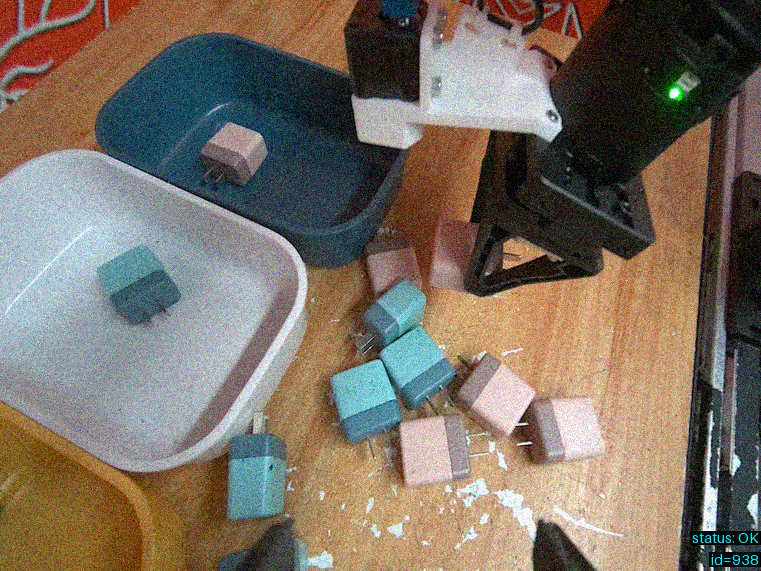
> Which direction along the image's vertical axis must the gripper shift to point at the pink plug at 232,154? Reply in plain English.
Go up to aim at the pink plug at 232,154.
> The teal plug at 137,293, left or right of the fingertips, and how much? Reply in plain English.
Maybe 20.4 centimeters left.
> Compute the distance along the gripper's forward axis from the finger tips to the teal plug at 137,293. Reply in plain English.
Approx. 20.2 centimeters.
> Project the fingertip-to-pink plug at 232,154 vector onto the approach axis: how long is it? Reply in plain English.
Still 31.2 centimeters.
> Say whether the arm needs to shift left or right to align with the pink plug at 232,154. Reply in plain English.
Left, that's it.
